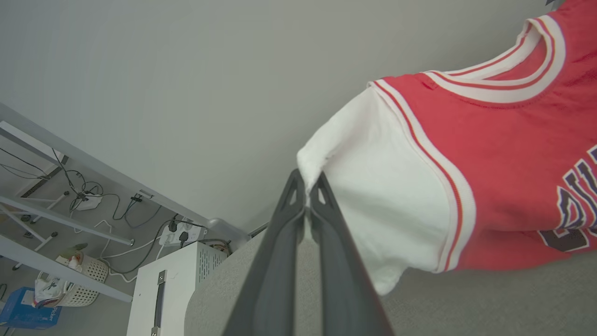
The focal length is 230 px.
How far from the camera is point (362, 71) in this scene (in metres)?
0.50

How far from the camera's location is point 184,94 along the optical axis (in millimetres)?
400

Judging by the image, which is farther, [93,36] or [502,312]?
[93,36]

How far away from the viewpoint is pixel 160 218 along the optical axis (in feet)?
3.71

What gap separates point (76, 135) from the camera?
1.232ft

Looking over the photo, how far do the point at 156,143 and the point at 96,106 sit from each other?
112 mm

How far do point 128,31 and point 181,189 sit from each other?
1.106 ft

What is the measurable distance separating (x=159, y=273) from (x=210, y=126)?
1.856ft

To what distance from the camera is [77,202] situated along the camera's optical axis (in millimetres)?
1537

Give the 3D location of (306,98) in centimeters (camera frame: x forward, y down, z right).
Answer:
(49.4, -13.6, 1.8)

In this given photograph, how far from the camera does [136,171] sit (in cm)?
46.1

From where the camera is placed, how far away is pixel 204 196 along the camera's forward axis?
579 mm

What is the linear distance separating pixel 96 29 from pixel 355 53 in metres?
0.43

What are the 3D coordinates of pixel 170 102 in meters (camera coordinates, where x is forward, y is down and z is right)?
(0.399, -0.103, -0.225)

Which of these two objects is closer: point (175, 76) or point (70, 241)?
point (175, 76)

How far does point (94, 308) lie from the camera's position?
3.086ft

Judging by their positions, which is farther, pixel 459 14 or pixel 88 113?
pixel 459 14

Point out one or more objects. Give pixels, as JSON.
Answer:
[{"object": "white sleeve", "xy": [373, 186]}]
